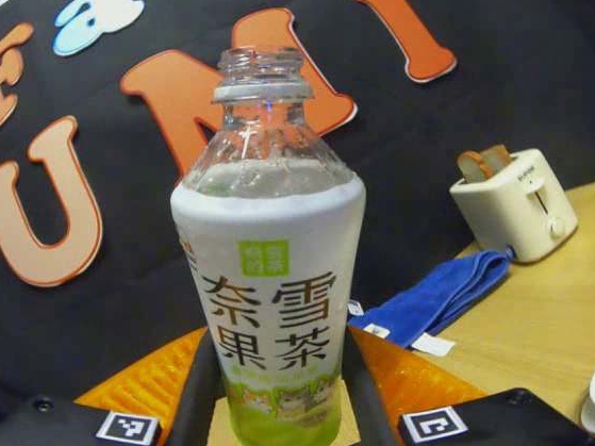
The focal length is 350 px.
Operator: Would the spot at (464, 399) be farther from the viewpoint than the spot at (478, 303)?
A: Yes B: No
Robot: B
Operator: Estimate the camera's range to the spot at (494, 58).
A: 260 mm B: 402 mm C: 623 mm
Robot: C
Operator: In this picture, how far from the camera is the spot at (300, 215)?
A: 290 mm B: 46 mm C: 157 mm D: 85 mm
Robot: D
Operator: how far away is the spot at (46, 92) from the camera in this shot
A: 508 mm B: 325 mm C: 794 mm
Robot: A
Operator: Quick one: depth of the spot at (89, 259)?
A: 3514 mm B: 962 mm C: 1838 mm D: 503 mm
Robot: D
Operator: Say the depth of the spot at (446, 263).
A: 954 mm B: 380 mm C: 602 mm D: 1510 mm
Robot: C
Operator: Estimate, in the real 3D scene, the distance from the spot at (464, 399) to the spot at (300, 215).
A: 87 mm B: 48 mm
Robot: A
